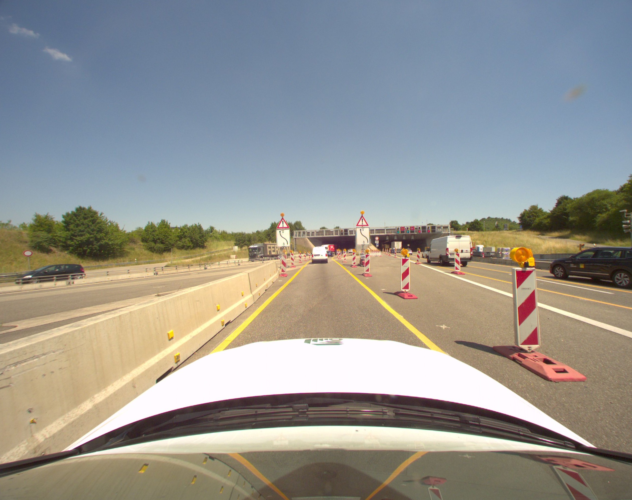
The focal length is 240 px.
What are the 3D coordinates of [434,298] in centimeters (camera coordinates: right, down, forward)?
(352, 153, 731)

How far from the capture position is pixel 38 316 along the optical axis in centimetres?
614

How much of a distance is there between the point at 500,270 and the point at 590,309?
11598mm

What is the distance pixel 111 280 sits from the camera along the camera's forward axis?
19.3 m

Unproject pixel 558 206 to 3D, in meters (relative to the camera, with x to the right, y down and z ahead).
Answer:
(66.72, -11.55, 66.35)

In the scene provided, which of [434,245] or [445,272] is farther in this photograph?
[434,245]

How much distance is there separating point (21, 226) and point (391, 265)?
57328 mm

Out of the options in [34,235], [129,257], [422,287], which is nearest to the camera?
[422,287]

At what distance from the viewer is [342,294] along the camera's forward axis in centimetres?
813

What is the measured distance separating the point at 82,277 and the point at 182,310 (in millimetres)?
21148

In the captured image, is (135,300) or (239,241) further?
(239,241)

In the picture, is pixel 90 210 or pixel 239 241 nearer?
pixel 90 210

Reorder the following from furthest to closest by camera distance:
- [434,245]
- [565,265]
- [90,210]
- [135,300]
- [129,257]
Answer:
1. [129,257]
2. [90,210]
3. [434,245]
4. [565,265]
5. [135,300]

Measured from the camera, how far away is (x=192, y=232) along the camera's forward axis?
68676 millimetres

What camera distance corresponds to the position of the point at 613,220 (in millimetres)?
43744

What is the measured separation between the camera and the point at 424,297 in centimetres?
752

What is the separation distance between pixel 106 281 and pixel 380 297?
72.9 feet

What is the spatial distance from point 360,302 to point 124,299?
26.1 ft

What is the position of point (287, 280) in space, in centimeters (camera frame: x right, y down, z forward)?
(-167, 160, 1185)

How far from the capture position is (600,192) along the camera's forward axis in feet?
167

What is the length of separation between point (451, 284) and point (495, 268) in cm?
1159

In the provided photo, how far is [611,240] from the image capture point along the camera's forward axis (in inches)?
1534

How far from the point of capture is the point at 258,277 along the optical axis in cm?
805
